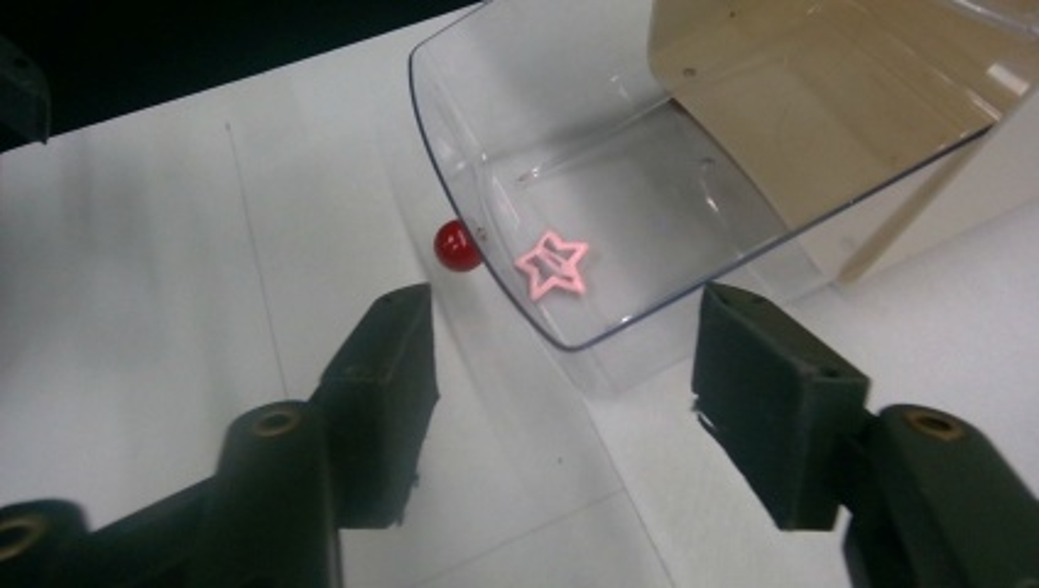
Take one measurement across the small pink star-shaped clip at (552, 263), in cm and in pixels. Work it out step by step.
Actual size ≈ 2.2 cm
Endpoints: (521, 269), (579, 259)
Size in pixels = √((579 - 521)² + (269 - 259)²) = 59 px
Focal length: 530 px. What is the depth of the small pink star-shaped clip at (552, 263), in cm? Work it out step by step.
Depth = focal length · actual size / size in pixels = 530 · 2.2 / 59 = 19.8 cm
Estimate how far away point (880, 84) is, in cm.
20.8
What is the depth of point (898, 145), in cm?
19.2
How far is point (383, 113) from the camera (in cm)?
24.7
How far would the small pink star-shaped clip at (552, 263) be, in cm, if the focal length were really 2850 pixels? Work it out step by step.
Depth = focal length · actual size / size in pixels = 2850 · 2.2 / 59 = 106.3 cm
